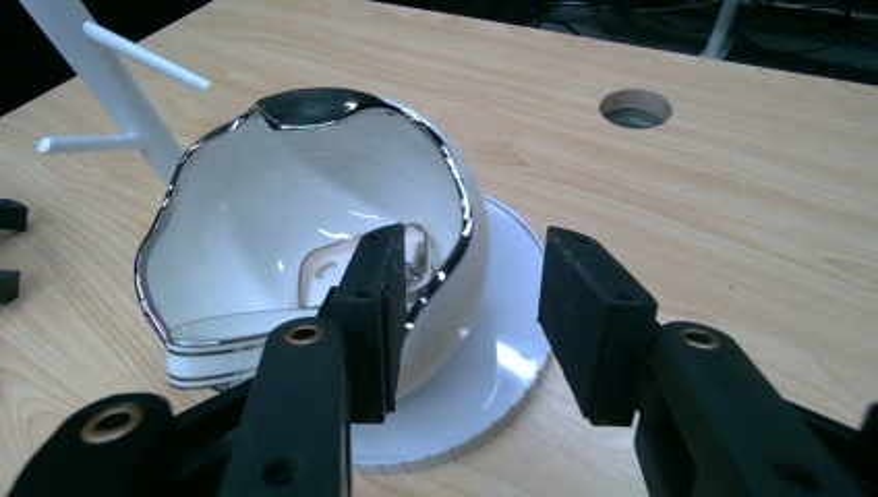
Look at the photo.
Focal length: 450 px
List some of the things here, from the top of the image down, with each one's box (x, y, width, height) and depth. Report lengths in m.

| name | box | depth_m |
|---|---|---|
| white mug rack | [21, 0, 190, 184] | 0.202 |
| white ceramic cup | [135, 89, 354, 309] | 0.222 |

